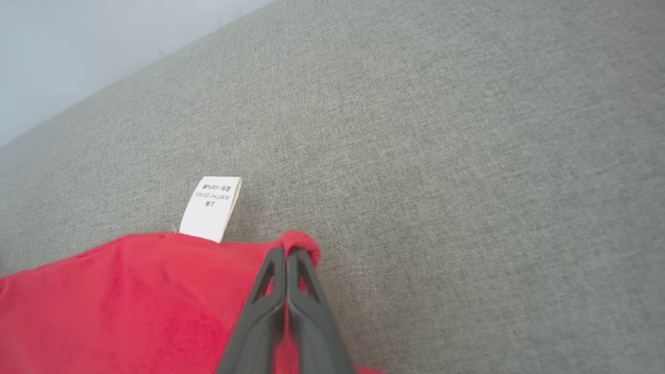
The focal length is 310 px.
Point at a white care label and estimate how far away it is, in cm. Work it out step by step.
Position in the image: (211, 208)
Opposite edges: (199, 236), (222, 176)
Size in pixels = √((222 - 199)² + (236 - 176)²) = 64 px
Physical size ≈ 3.1 cm
Depth = focal length · physical size / size in pixels = 310 · 3.1 / 64 = 15.0 cm
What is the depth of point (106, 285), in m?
0.172
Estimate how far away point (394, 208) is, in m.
0.145
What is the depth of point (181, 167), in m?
0.206
